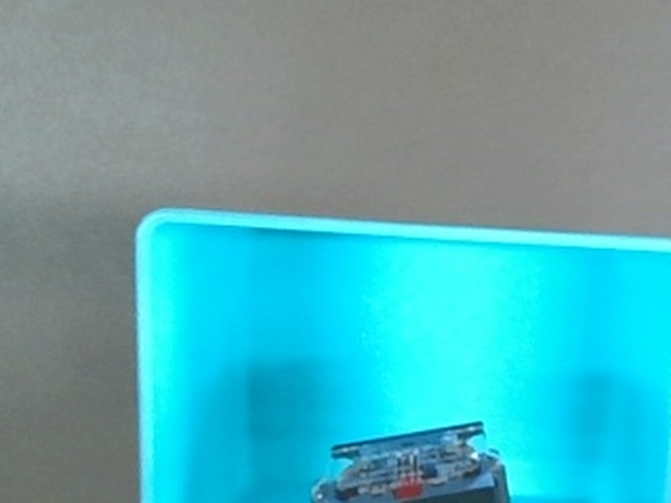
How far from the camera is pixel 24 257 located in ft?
0.987

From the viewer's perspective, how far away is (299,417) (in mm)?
288

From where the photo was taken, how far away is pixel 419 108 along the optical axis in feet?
0.893

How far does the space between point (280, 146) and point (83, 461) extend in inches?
5.28

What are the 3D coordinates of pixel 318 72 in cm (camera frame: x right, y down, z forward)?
(-0.4, -5.8, 27.7)

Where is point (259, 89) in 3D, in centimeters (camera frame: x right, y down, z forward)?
(-2.4, -5.3, 28.1)

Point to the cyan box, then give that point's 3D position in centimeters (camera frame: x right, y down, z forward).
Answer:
(425, 312), at (3.1, 2.1, 27.7)

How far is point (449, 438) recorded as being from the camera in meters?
0.172

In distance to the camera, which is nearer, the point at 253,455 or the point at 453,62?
the point at 453,62

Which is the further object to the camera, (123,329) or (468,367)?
(123,329)

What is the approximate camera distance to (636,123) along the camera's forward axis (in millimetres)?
260

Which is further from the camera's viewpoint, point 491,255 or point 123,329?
point 123,329

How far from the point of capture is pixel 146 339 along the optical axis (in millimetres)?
220

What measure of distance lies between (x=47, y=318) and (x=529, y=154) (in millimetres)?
176

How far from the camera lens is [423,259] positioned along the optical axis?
27.5cm

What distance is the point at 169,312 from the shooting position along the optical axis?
0.753 feet

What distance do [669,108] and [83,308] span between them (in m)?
0.211

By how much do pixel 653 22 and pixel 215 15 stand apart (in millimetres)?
142
